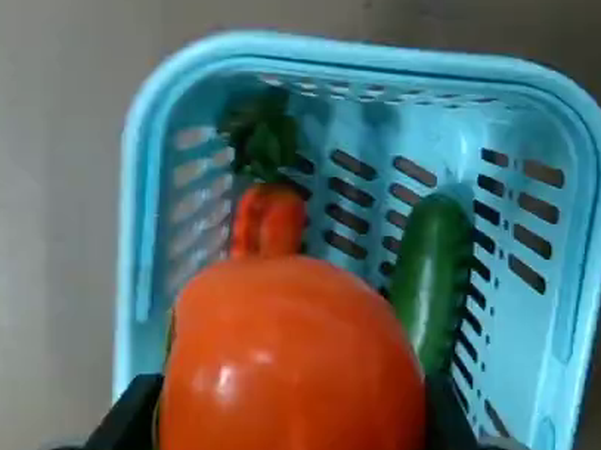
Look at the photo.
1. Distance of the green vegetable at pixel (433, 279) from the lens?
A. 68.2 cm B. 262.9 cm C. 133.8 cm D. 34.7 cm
D
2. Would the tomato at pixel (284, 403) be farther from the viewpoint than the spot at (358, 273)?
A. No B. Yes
A
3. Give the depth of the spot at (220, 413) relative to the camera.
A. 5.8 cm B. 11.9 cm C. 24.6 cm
B
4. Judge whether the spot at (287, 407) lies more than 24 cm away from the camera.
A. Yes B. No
B
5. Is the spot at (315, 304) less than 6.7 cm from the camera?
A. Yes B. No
B
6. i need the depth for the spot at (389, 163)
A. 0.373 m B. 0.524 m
A
